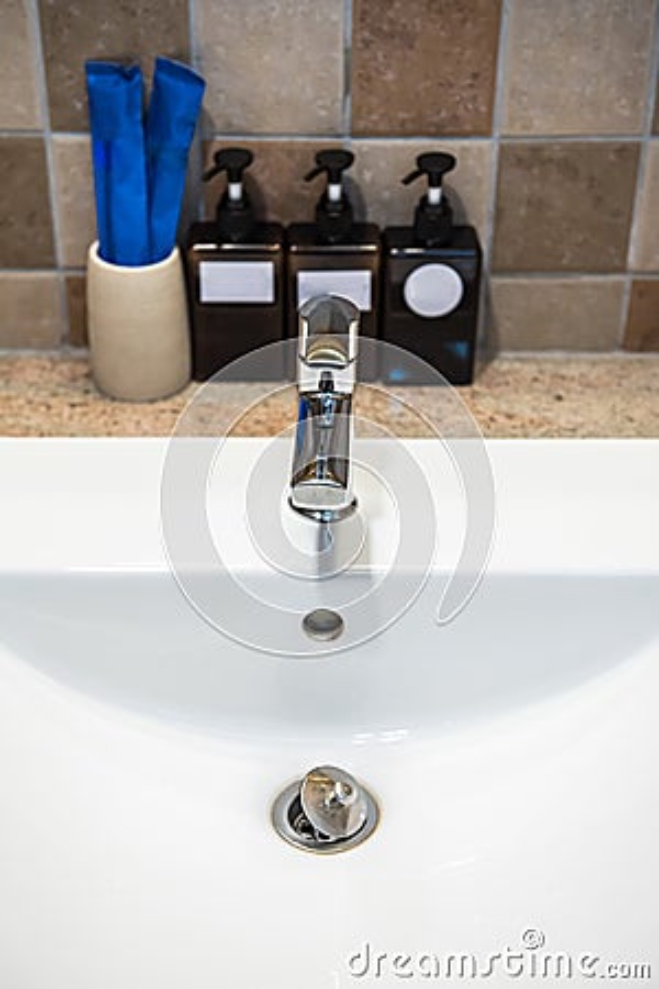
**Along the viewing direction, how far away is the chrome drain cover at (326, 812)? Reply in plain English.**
The distance from the camera to the chrome drain cover at (326, 812) is 1.48 metres.

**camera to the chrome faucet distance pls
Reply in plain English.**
Along the camera's viewing axis, the chrome faucet is 1.44 metres out.

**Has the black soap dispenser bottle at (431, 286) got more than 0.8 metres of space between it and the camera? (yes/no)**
yes

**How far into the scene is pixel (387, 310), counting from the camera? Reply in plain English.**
Pixel (387, 310) sits 1.68 metres from the camera.

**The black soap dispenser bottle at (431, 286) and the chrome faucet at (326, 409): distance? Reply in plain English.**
Measured in 3D, the distance from the black soap dispenser bottle at (431, 286) to the chrome faucet at (326, 409) is 0.26 metres.

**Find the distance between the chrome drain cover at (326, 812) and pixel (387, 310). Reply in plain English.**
The chrome drain cover at (326, 812) and pixel (387, 310) are 0.39 metres apart.

